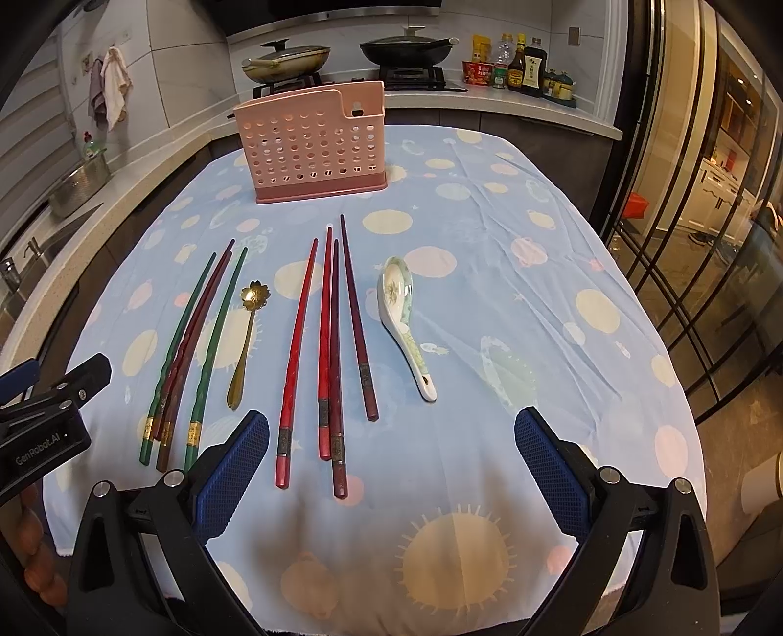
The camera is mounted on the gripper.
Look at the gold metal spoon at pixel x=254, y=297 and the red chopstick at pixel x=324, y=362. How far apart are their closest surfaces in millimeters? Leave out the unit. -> 50
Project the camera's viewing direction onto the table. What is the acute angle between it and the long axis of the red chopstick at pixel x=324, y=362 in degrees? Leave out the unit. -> 5
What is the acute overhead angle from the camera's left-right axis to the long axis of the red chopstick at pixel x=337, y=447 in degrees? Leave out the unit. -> 86
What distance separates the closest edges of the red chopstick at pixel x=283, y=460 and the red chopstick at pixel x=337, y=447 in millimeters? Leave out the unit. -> 13
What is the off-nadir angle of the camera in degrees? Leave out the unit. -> 39
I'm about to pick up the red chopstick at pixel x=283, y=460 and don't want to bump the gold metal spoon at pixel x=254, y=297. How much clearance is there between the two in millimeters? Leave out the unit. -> 34
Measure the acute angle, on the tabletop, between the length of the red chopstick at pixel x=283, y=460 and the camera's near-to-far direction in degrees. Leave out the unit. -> 7
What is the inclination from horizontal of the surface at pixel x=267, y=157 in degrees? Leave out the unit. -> 89
